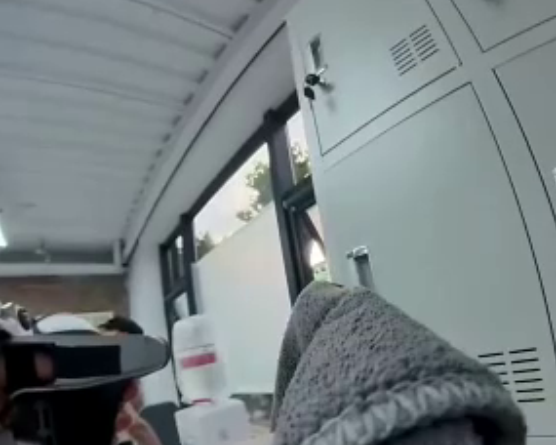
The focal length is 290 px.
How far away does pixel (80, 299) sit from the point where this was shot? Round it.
The camera is 3.8 metres from pixel (80, 299).
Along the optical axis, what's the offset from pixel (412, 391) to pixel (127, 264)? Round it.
Approximately 4.1 metres.
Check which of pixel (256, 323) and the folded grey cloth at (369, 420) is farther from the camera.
I'd go with pixel (256, 323).
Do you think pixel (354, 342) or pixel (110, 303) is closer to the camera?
That would be pixel (354, 342).
